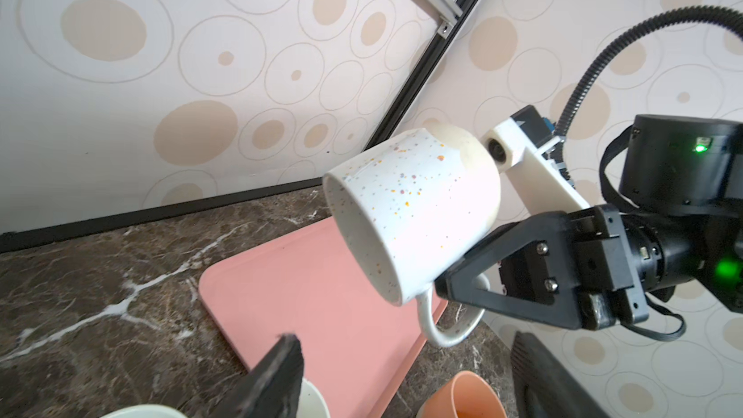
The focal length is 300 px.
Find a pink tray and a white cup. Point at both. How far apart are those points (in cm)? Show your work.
Pink tray: pixel (295, 286), depth ≈ 44.0 cm
White cup: pixel (414, 194), depth ≈ 16.5 cm
Gap in the image plane ≈ 21.8 cm
Depth gap = 44.0 − 16.5 = 27.5 cm
Total distance = √(gap in the image plane² + depth gap²) = √(21.8² + 27.5²) = 35.1 cm
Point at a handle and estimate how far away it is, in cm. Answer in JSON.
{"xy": [426, 310], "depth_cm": 19.0}
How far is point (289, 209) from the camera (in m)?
0.55
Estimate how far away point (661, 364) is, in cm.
58.4
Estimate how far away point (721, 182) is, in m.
0.20
